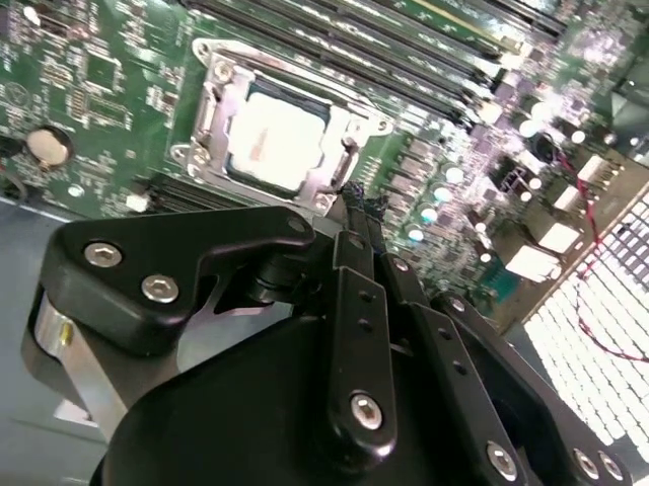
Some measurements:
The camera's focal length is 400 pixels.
Checking: how far is the spot at [45, 330] from the spot at [310, 267] in centimeters? Leave out the unit.
=> 6.2
Say which is nearer to the lens: the spot at [170, 160] or the spot at [45, 330].
=> spot at [45, 330]
Find the distance between the spot at [310, 267] and the camera. [centimeters] Leave out the unit.
=> 11.1
Please report the distance between the lens and the spot at [276, 209]. [centimeters] Leave out the unit.
=> 11.5
